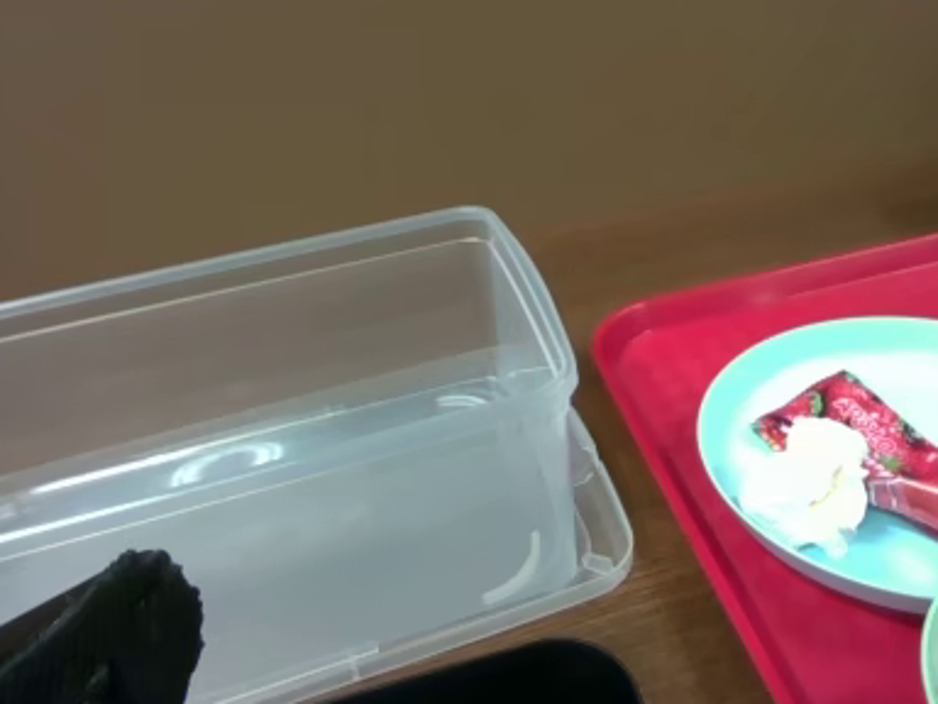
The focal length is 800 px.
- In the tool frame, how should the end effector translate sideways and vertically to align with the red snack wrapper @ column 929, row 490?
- Go 14.3 cm to the right and 13.3 cm down.
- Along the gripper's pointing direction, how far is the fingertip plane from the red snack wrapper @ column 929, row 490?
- I'd say 18.5 cm.
